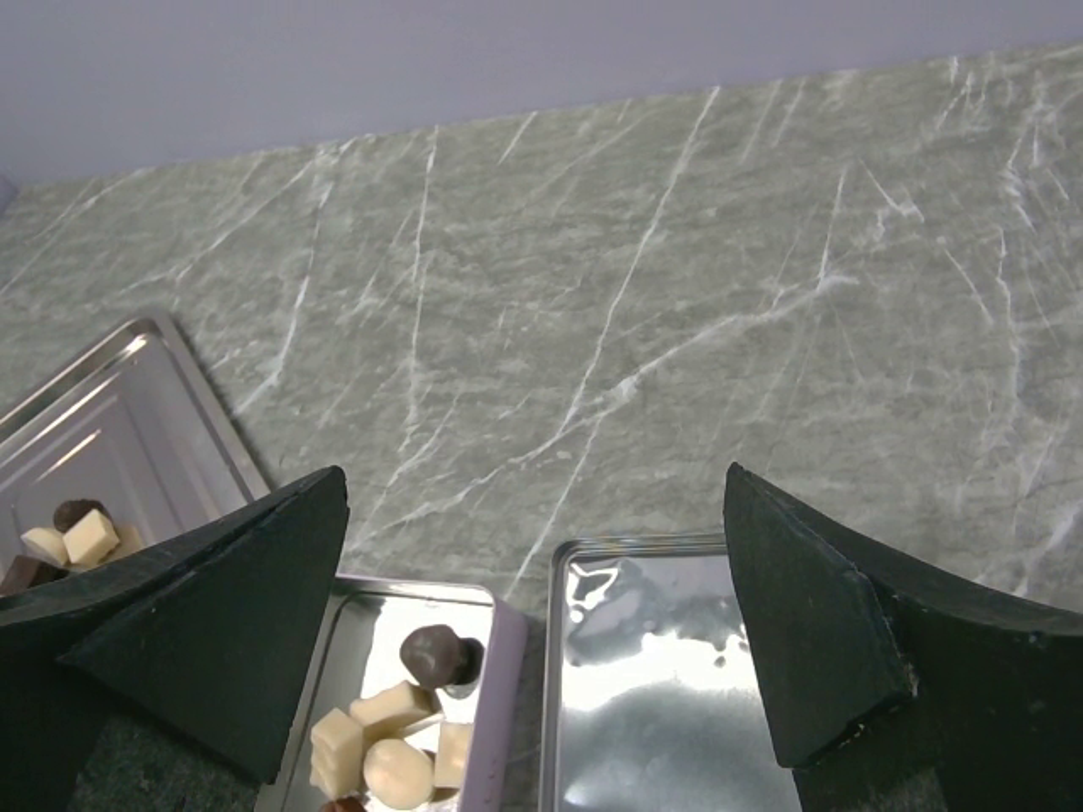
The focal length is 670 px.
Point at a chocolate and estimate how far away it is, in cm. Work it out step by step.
Location: (437, 658)
Edge pixels: (437, 625), (446, 685)
Size in the image = √((446 − 437)² + (685 − 625)²) = 61 px
Real size ≈ 2.9 cm
Depth = focal length × real size ÷ size in the image = 670 × 2.9 ÷ 61 = 31.9 cm
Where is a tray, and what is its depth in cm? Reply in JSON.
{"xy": [655, 723], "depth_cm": 30.7}
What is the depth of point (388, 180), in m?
0.57
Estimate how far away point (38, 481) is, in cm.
50.2
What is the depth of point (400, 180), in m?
0.56
